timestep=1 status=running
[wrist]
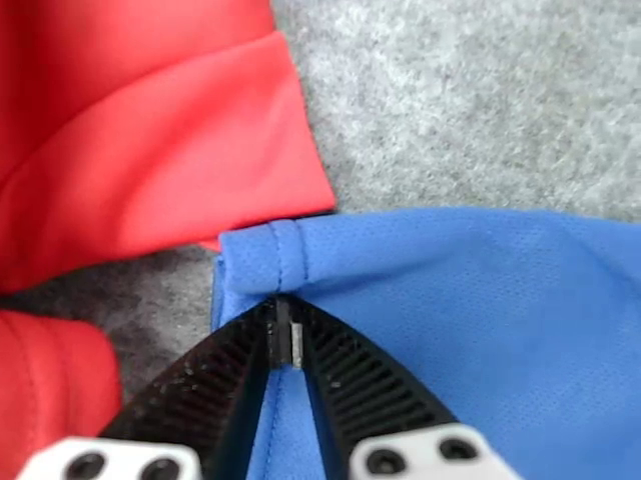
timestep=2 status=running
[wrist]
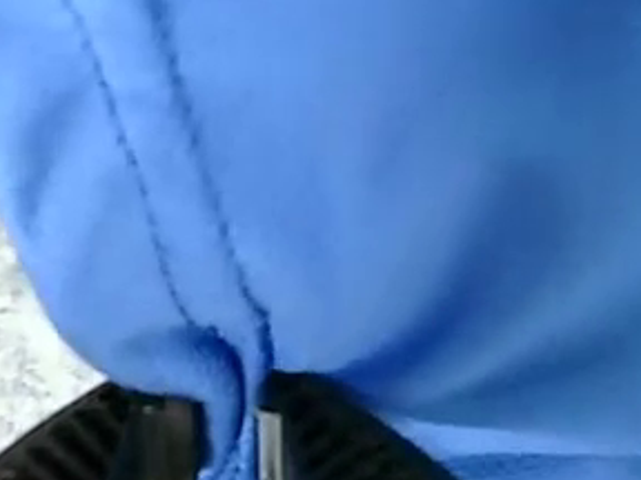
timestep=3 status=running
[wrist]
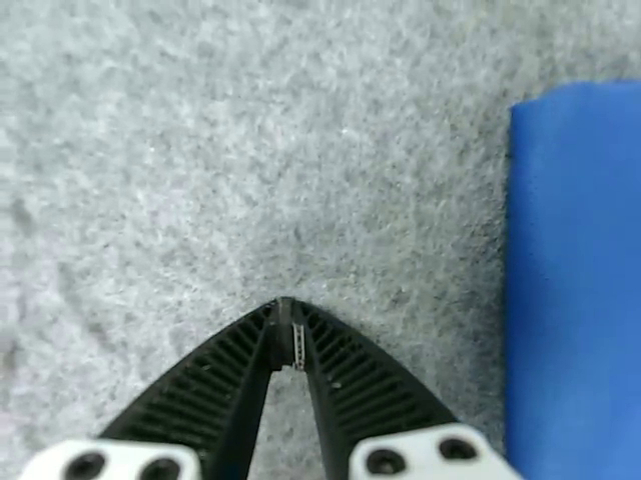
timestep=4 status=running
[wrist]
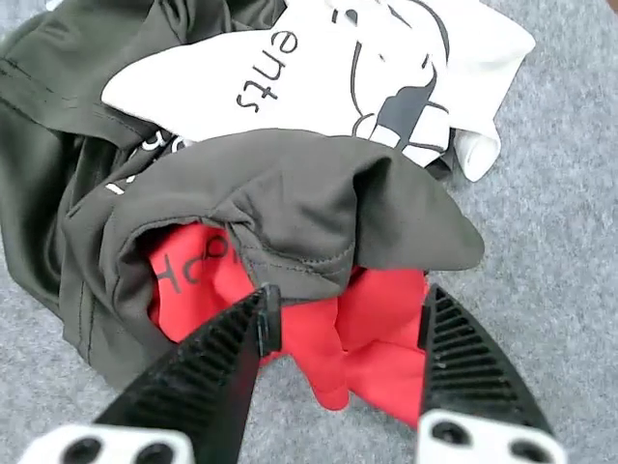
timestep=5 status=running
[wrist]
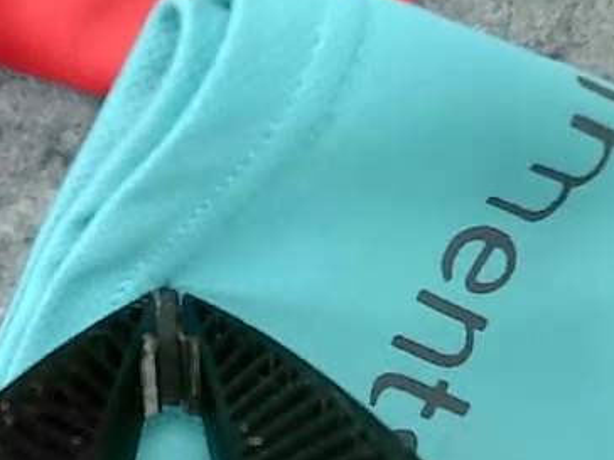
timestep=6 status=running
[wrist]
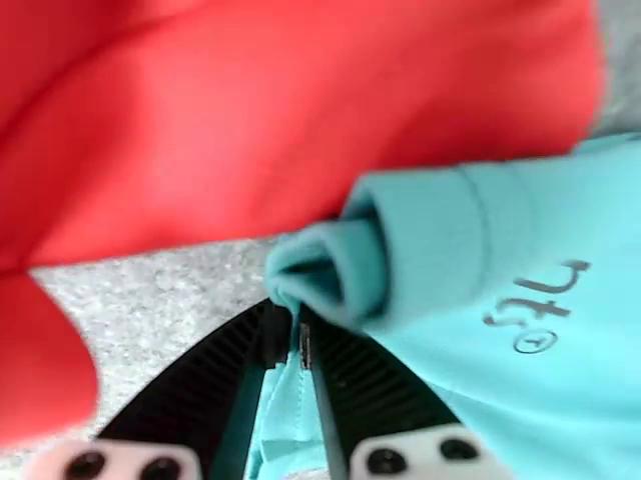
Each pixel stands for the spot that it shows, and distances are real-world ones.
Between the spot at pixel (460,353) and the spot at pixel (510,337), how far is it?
~1.5 centimetres.

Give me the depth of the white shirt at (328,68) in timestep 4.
~24.9 centimetres.

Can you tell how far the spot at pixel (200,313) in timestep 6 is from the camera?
~12.5 centimetres.

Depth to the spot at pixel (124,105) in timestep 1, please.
~8.7 centimetres.

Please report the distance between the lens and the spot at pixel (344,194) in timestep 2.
~9.1 centimetres.

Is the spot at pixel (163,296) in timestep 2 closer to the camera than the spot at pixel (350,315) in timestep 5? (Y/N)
Y.

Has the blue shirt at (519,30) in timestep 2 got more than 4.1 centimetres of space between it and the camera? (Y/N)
Y.

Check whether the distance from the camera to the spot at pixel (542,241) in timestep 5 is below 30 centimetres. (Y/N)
Y.

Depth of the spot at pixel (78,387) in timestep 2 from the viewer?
~10.3 centimetres.

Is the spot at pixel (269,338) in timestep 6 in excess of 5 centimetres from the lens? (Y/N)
Y.

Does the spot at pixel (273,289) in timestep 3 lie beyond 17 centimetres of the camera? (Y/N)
N.

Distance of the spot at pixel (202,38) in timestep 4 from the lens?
~26.2 centimetres.

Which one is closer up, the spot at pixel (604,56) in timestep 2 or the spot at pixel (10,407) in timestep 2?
The spot at pixel (604,56) in timestep 2.

